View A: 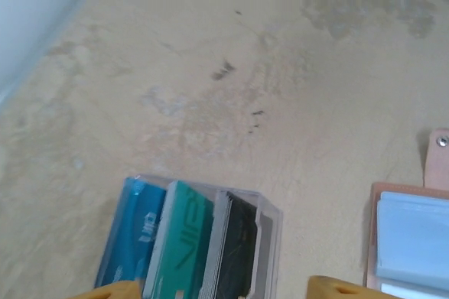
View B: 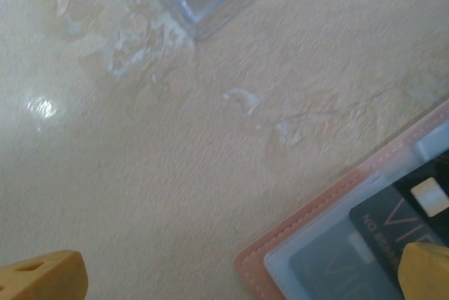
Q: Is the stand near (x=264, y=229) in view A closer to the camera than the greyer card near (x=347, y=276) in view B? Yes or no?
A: No
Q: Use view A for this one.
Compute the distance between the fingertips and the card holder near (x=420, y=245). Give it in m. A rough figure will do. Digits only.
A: 0.21
